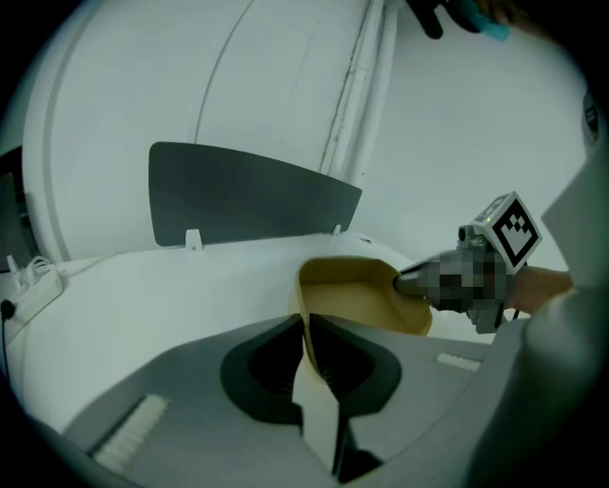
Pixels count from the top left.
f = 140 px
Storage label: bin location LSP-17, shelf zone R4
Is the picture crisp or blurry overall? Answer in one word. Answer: Blurry
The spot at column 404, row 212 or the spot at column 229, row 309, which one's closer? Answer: The spot at column 229, row 309
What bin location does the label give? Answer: The label gives the bin location as LSP-17.
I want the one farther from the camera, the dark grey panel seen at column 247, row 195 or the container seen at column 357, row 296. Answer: The dark grey panel
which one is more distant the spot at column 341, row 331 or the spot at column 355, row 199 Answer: The spot at column 355, row 199
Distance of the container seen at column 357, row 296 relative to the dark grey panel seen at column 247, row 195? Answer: 347 mm
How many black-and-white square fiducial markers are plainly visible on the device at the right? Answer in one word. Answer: One
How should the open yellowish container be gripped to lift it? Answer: By its rim, keeping it level.
